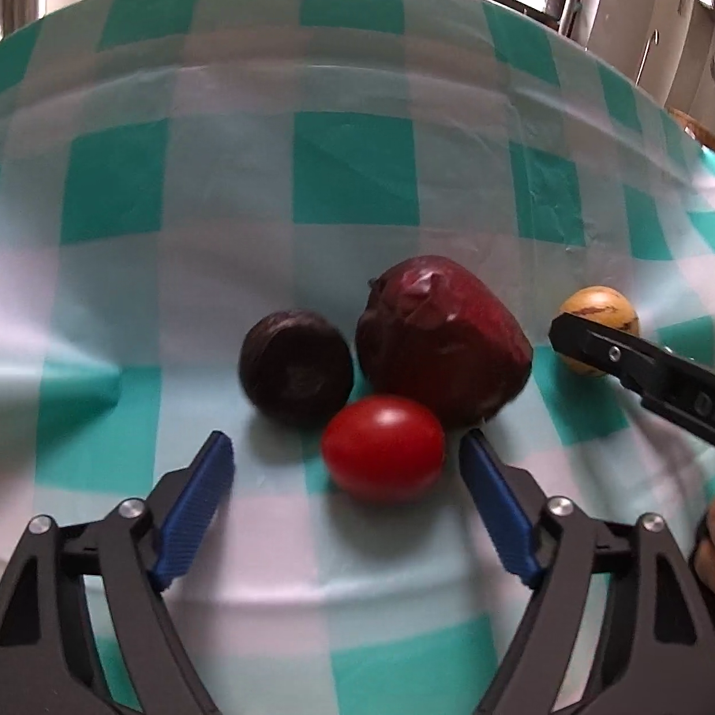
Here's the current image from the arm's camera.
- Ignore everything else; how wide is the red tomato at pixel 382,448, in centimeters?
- Close to 3.8 cm.
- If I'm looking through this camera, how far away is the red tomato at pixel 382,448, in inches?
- Close to 3.8 in.
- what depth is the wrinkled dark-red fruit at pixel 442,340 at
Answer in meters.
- Somewhere near 0.105 m.
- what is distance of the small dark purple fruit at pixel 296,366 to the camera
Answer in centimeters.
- Depth: 11.4 cm.
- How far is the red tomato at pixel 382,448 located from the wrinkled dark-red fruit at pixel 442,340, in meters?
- Roughly 0.037 m in a straight line.
